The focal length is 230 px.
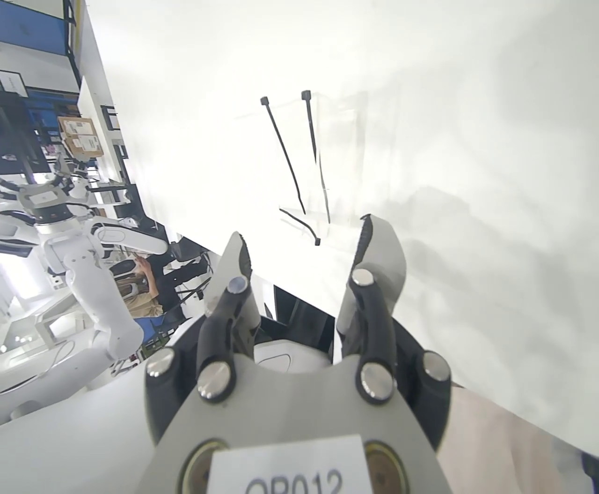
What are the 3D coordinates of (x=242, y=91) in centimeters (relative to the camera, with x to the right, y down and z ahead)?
(-6.4, -15.4, 22.4)

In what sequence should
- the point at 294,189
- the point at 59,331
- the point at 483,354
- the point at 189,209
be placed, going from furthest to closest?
the point at 59,331, the point at 189,209, the point at 294,189, the point at 483,354

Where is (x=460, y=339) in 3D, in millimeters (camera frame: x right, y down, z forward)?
(107, 71, 141)

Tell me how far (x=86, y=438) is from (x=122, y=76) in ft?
2.373

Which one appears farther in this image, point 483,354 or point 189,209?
point 189,209

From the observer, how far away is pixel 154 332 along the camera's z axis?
2269 millimetres

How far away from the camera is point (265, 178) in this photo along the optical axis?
0.773 ft

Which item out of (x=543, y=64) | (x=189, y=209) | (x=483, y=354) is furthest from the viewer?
(x=189, y=209)

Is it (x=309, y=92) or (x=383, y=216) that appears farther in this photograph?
(x=383, y=216)

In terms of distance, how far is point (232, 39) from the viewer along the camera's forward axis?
21.3cm

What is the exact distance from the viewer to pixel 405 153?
5.29 inches

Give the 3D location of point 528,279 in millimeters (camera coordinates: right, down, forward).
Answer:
(120, 24, 111)

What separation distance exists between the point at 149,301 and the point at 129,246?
2.405 feet

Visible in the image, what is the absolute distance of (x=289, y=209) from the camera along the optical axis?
0.221 m

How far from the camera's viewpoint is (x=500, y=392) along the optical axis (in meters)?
0.133

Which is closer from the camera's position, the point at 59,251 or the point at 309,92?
the point at 309,92

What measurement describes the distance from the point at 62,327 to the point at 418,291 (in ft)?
22.942

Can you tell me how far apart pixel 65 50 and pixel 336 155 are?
5279mm

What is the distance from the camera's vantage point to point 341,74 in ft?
0.485

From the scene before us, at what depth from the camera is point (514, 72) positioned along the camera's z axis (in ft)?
0.312

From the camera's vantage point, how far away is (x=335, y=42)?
14.4 centimetres

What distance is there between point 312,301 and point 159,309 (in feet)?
8.369

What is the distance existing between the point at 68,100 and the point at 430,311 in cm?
518.7
